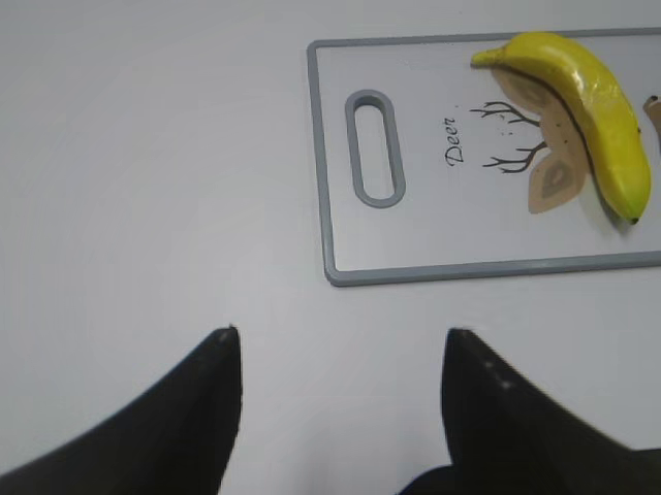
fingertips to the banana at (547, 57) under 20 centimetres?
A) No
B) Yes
A) No
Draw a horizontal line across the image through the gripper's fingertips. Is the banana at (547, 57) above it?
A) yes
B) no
A) yes
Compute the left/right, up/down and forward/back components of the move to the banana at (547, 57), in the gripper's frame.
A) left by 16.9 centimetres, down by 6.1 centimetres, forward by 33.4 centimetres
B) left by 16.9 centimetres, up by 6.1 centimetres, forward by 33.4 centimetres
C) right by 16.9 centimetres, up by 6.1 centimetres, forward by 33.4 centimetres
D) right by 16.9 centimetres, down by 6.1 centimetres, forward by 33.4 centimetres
C) right by 16.9 centimetres, up by 6.1 centimetres, forward by 33.4 centimetres
